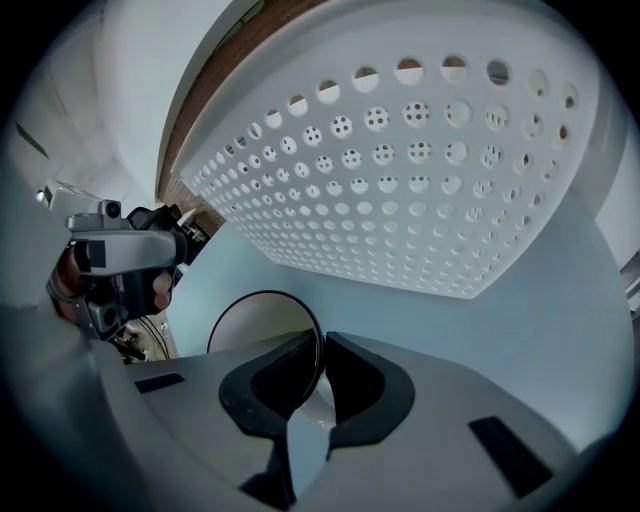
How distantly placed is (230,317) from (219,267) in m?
0.290

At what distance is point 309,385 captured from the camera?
0.088m

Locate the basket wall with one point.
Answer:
(400, 180)

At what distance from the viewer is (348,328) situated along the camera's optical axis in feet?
0.566

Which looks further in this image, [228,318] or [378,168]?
[228,318]

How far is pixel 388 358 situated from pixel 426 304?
0.120 m

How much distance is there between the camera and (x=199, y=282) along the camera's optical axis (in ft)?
1.160

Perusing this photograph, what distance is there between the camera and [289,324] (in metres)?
0.119

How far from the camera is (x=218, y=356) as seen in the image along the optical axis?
62mm

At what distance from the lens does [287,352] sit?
7.6 cm

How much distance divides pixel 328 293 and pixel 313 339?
0.365ft

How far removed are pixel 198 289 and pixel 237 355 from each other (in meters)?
0.394

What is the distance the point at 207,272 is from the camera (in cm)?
36.3

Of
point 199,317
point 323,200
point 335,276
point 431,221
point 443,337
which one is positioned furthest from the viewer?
point 199,317

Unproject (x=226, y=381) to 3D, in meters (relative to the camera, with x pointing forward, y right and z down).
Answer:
(0.045, -0.037, 0.049)

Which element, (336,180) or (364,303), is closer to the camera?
(336,180)

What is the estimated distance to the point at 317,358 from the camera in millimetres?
98

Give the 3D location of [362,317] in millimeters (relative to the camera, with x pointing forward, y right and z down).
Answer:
(173, 52, 71)
